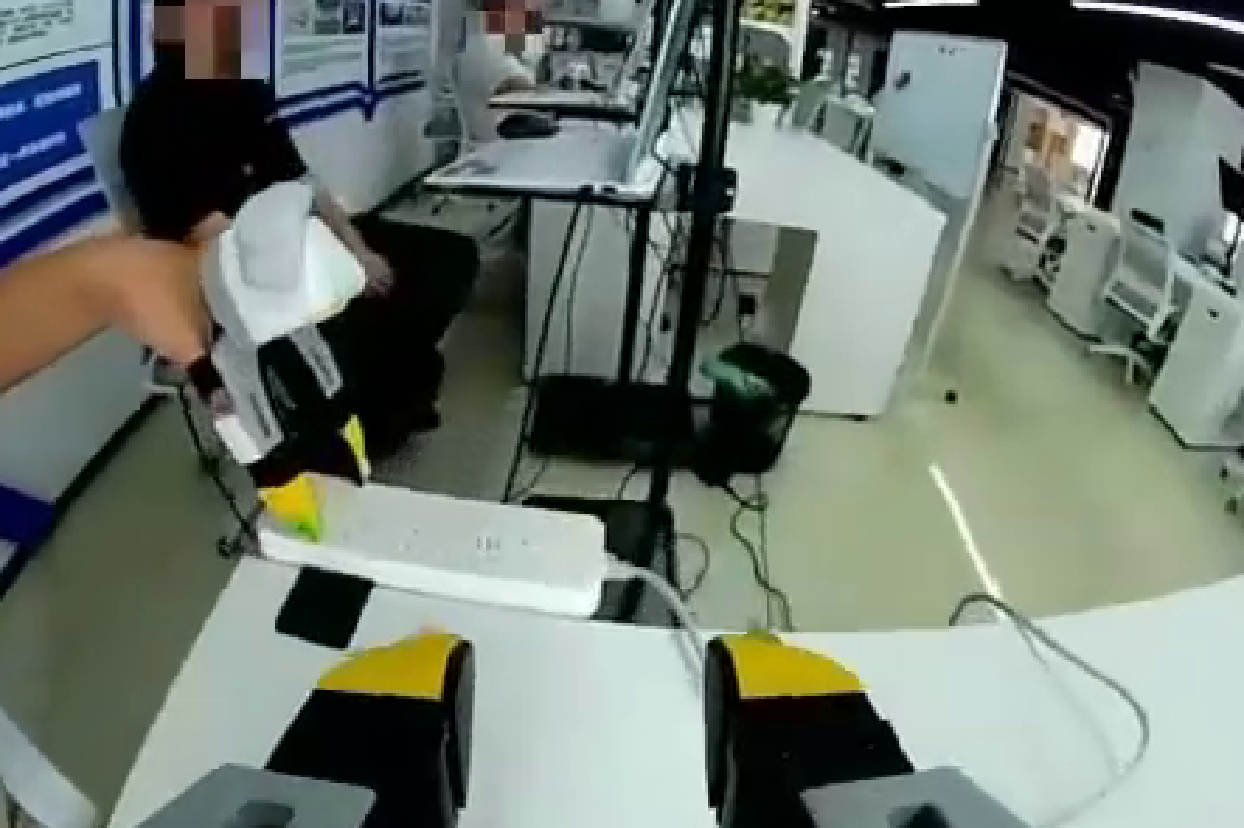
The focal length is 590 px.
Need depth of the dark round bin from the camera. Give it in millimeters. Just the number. 1525
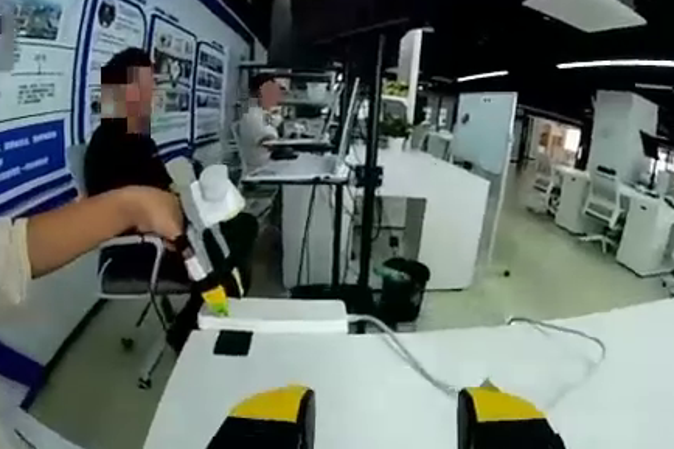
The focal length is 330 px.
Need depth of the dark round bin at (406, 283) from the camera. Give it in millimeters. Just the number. 1641
